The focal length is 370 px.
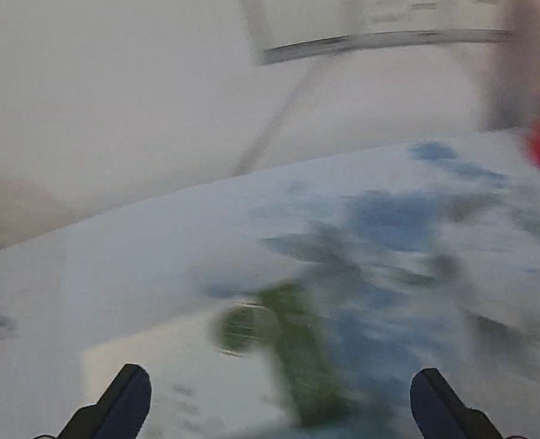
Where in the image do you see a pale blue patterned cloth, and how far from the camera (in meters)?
(398, 248), 0.239 meters

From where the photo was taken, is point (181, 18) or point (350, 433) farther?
point (181, 18)

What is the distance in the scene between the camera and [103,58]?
261 mm

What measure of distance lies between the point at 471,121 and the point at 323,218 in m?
0.207

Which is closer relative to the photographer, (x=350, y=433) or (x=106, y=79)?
(x=350, y=433)

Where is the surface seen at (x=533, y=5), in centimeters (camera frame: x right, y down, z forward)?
(24.5, -21.7, 24.4)

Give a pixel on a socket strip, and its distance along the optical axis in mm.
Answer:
(368, 8), 257 mm

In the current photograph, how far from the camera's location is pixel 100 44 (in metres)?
0.253

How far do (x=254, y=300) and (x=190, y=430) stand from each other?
7.5 cm

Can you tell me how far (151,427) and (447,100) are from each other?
35.8 centimetres

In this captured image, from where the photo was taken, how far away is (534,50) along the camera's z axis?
0.905 feet

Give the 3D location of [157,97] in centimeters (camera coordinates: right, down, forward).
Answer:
(-9.4, -10.5, 29.3)

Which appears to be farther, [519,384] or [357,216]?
[357,216]

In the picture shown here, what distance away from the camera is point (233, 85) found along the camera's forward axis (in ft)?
0.970

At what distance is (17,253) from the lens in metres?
0.329

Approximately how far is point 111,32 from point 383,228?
25.8 cm

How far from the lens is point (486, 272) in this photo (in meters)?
0.212

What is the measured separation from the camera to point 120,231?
310mm

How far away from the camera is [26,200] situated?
0.329 m
